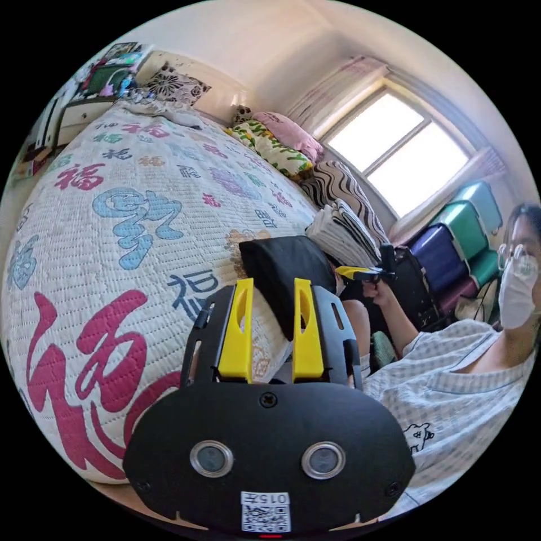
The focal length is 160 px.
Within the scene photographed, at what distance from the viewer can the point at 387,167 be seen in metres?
1.30

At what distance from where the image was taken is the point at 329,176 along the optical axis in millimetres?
1153

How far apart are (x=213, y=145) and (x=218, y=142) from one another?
15.8cm

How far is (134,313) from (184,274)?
0.08 m

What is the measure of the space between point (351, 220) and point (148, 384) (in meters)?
0.64

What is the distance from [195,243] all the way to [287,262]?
0.16 metres

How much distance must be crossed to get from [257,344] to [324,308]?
152 mm

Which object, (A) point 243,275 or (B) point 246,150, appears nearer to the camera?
(A) point 243,275

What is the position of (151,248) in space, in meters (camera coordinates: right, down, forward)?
(-0.165, -0.036, 0.176)

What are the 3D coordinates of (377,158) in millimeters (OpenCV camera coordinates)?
(1251, -1386, 1321)

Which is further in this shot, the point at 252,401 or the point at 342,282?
the point at 342,282

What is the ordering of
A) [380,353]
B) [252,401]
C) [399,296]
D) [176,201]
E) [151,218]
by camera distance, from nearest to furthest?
[252,401] → [151,218] → [176,201] → [380,353] → [399,296]

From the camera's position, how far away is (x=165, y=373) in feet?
0.36

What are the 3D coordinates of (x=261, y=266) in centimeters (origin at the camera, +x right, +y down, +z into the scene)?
(-1.9, -1.3, 25.7)

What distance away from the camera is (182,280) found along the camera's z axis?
182mm

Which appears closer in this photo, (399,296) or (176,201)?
(176,201)

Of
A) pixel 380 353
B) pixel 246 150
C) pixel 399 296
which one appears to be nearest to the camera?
pixel 380 353

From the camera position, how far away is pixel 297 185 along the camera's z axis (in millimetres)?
1316

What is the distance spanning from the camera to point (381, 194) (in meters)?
1.32

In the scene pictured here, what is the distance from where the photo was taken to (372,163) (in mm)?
1375

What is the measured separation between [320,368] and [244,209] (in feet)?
1.33

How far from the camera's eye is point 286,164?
1195mm

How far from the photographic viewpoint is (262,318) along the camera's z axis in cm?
23.8
